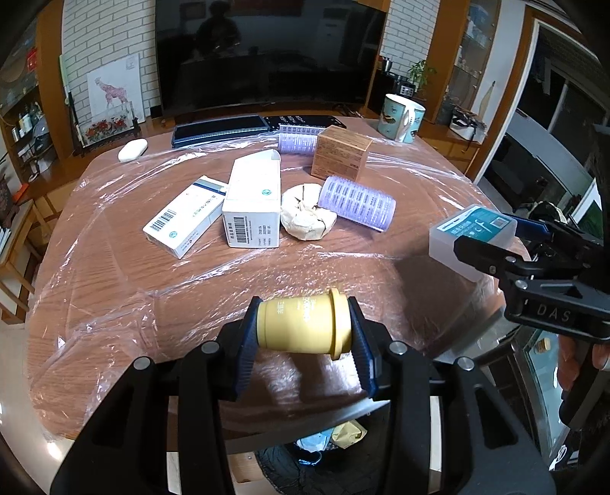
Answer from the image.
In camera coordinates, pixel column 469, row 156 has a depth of 173 cm.
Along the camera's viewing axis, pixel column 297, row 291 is 18 cm out.
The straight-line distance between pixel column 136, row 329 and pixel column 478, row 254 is 25 cm.
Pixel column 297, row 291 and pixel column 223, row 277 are 6 cm apart.
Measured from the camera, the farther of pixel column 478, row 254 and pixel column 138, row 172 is pixel column 138, row 172.
